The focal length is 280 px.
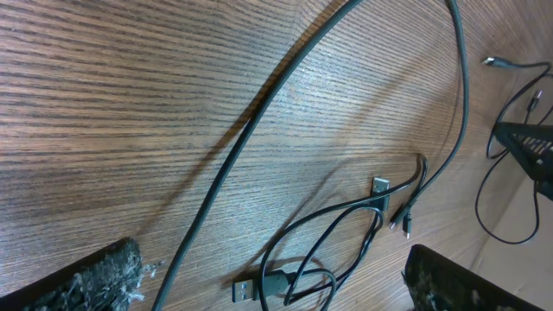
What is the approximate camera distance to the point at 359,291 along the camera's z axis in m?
0.318

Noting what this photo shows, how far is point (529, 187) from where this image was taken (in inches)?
29.03

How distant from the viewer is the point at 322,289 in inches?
9.87

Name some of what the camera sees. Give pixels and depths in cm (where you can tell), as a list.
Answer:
- long black cord (252,125)
- flat silvery plug (379,183): 23.5 cm
- black USB plug (251,288): 18.4 cm

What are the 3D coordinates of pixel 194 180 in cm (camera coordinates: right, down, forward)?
(-3.7, 1.1, 12.6)

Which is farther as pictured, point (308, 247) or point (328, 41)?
point (308, 247)

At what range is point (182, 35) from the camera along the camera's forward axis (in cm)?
9.8

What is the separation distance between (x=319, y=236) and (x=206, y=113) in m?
0.139

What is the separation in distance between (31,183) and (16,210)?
10 millimetres

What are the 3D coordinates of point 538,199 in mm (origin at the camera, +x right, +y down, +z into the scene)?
(683, 114, 724)

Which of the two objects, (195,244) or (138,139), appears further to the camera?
(195,244)

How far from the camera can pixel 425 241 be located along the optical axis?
1.321ft

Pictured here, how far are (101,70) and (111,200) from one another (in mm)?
49

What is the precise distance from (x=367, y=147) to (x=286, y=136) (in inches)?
3.19

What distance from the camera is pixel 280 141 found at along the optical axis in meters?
0.148

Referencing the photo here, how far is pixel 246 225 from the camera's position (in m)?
0.158

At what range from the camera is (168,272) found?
0.448ft

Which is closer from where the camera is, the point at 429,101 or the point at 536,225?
the point at 429,101
